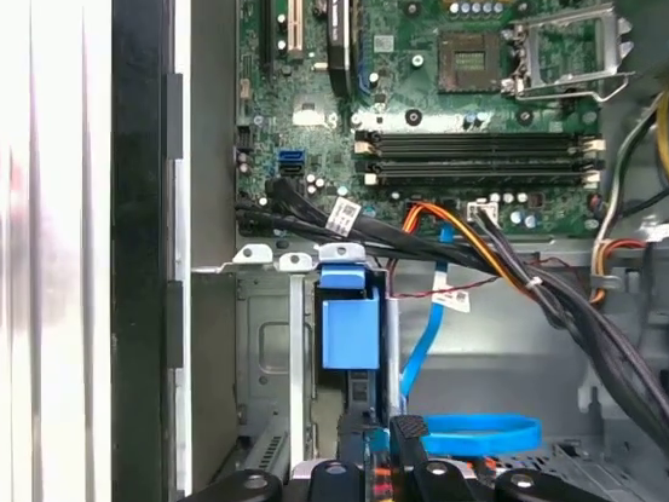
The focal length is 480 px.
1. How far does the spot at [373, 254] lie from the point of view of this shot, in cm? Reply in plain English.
In camera coordinates, the spot at [373, 254] has a depth of 26.4 centimeters.
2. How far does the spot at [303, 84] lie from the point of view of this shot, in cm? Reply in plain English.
In camera coordinates, the spot at [303, 84] has a depth of 32.6 centimeters.
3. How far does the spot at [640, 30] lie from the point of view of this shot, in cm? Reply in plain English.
In camera coordinates, the spot at [640, 30] has a depth of 27.8 centimeters.
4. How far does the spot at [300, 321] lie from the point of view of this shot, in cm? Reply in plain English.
In camera coordinates, the spot at [300, 321] has a depth of 18.6 centimeters.
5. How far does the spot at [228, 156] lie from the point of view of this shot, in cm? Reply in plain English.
In camera coordinates, the spot at [228, 156] has a depth of 30.0 centimeters.
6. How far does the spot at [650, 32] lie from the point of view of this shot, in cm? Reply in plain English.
In camera coordinates, the spot at [650, 32] has a depth of 27.0 centimeters.
